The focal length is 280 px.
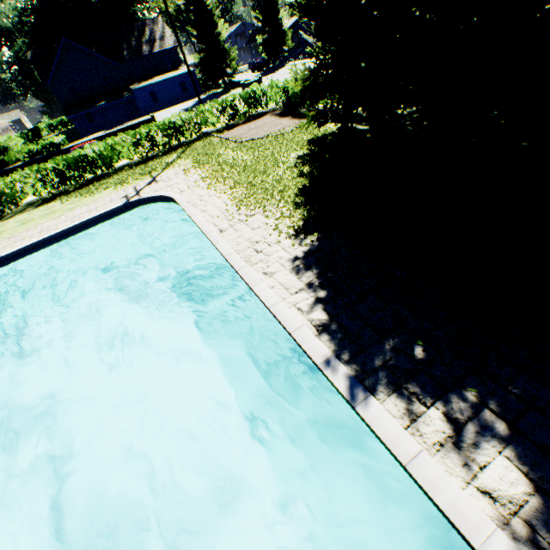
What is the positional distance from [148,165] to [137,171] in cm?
95

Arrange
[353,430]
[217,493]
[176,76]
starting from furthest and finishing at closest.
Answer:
[176,76] > [217,493] > [353,430]

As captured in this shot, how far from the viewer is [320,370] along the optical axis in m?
4.72

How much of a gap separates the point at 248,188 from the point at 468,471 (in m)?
10.0

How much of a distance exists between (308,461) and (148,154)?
20.6 metres

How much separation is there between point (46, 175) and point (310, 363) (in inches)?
807

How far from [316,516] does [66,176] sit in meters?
21.5

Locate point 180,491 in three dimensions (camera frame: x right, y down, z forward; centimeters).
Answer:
(-196, 451, 573)

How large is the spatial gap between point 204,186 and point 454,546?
12543 mm

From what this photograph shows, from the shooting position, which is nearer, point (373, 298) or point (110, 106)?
point (373, 298)

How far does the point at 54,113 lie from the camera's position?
76.6m

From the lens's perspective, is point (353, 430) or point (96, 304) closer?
point (353, 430)

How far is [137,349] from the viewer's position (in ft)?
31.1

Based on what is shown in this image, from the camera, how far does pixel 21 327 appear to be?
41.8 feet

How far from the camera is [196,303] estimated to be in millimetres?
10586

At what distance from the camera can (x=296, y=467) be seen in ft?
18.1

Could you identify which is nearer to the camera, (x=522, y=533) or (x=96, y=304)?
(x=522, y=533)

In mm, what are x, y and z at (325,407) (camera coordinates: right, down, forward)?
(1125, 2970, 6152)

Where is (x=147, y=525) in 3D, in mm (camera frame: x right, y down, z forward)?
(-2518, 4943, 5426)

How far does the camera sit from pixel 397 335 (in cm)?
456

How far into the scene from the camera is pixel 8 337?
12398 mm

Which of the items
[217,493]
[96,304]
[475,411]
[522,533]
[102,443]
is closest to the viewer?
[522,533]

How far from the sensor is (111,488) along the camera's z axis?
6.15 m
